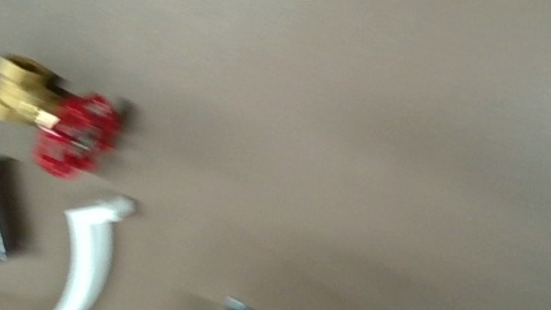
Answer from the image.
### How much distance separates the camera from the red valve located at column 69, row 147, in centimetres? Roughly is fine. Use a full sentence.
The range from the camera to the red valve located at column 69, row 147 is 28 centimetres.

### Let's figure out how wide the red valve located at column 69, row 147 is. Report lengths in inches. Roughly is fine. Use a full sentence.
To fit around the red valve located at column 69, row 147, the fingers should spread 2 inches.

